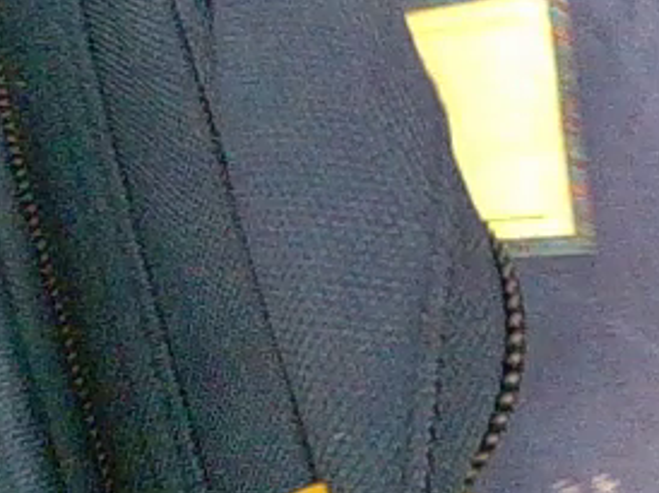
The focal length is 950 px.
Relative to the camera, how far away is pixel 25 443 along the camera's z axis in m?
0.113

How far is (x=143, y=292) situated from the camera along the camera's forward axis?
120 millimetres

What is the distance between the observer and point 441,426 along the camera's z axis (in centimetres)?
8.4

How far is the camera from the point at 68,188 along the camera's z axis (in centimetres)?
12.3

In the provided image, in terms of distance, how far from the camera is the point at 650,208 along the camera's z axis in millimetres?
122

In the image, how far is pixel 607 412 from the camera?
12.3cm

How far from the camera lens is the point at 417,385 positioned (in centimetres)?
8.4

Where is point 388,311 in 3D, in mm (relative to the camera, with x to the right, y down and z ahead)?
(6, 6, 87)

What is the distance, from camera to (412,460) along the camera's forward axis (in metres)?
0.082

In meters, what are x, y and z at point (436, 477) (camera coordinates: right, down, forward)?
(0.009, 0.020, 0.082)

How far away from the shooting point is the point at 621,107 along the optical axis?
0.124 meters
